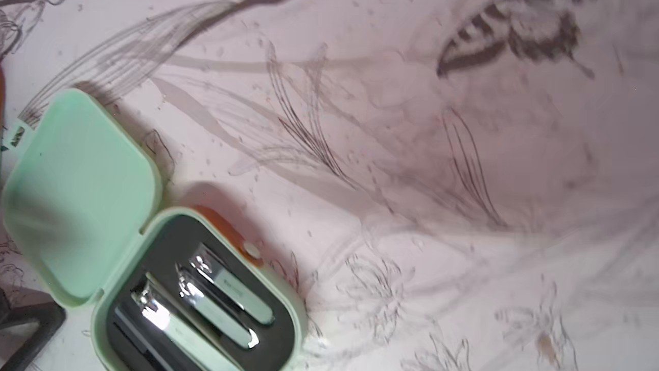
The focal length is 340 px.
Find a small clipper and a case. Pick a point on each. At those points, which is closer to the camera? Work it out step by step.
Small clipper: at (204, 261), depth ≈ 19.8 cm
Case: at (85, 218), depth ≈ 23.0 cm
Compare the depths: 19.8 < 23.0
Closer: small clipper
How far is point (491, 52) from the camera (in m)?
0.168
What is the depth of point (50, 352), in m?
0.241
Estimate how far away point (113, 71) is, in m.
0.220
